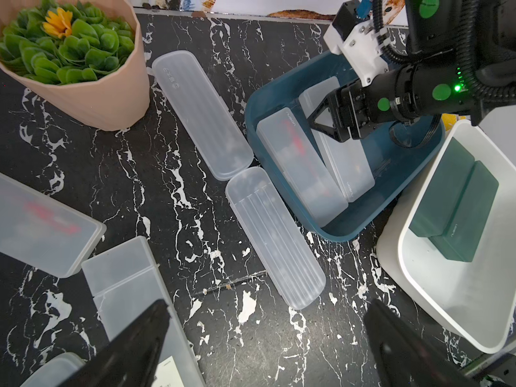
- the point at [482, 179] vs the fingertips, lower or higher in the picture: Higher
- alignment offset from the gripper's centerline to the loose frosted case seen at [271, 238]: Right: 0.4cm, then down: 13.3cm
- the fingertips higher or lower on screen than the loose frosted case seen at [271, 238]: Lower
